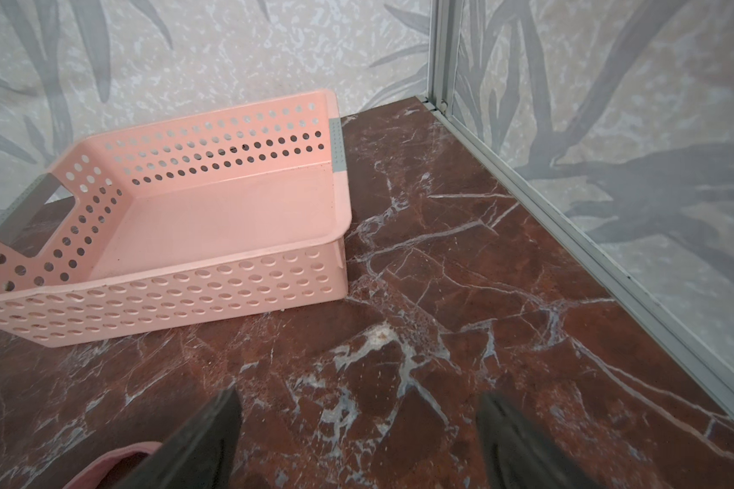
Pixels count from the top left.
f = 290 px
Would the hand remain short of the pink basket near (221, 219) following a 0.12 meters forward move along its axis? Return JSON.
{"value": true}
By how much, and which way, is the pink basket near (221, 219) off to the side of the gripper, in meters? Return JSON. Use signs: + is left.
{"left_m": 0.154}
